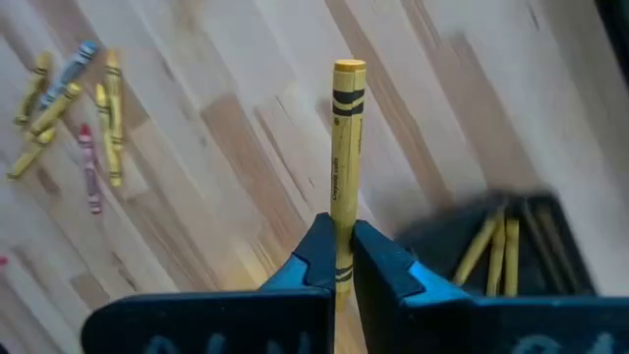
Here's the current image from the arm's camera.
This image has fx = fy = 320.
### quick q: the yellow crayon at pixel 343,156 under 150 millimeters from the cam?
Yep.

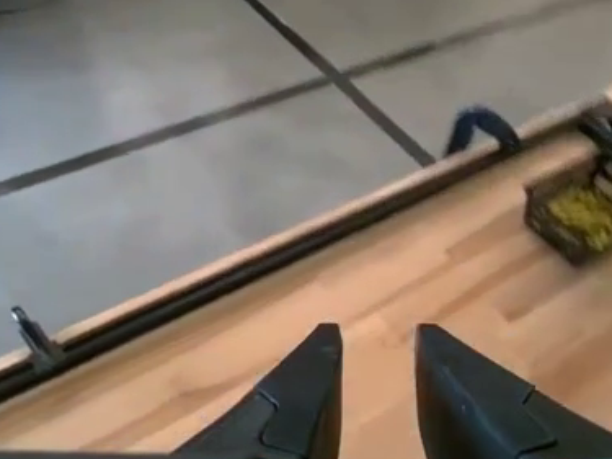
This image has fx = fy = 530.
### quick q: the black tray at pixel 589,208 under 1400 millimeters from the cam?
Yep.

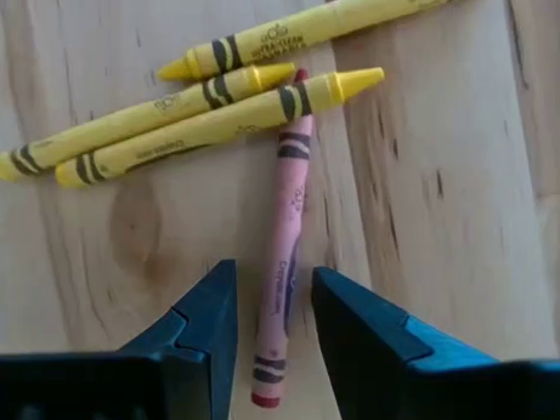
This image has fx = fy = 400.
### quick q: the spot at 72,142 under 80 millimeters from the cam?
Nope.

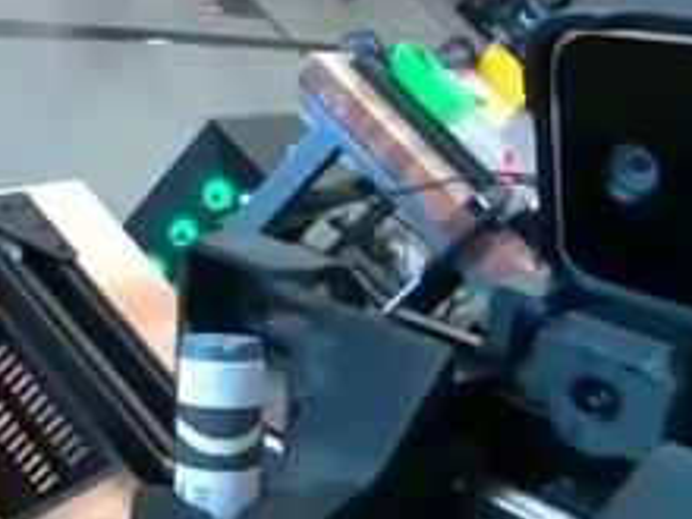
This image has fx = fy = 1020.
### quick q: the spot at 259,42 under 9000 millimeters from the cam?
Yep.

